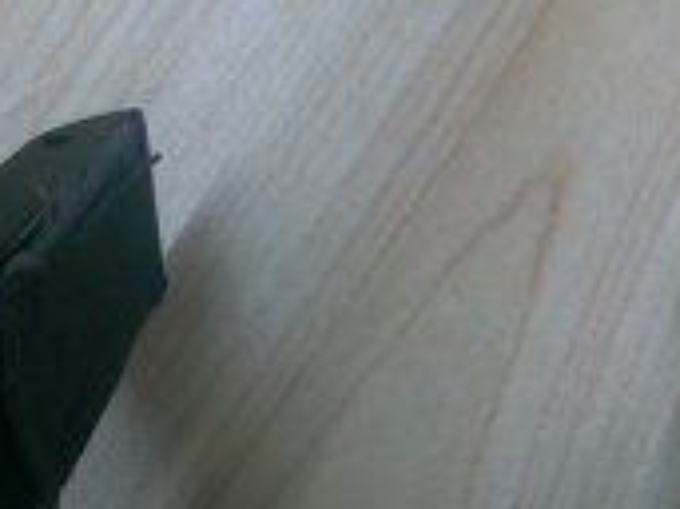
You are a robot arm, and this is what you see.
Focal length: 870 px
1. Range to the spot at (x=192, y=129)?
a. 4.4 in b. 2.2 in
a.
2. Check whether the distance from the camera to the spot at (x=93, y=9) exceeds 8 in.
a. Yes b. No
b.
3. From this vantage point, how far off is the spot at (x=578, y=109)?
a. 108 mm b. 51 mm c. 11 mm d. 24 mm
a.
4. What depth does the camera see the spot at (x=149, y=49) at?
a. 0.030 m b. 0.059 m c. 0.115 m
c.
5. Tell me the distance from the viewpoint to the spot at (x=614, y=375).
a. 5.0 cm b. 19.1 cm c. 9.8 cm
c.
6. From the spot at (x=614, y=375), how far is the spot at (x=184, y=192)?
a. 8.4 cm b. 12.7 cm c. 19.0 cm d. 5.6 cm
d.
